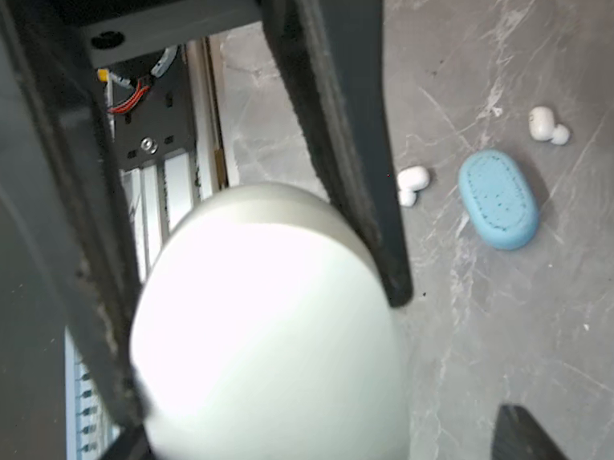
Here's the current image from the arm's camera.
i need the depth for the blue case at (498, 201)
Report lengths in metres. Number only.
0.321
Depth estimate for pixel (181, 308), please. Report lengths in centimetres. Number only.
7.9
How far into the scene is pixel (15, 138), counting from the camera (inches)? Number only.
3.0
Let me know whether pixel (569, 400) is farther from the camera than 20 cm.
Yep
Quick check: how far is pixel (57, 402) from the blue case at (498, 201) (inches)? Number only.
13.3
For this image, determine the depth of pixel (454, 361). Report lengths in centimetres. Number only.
34.1
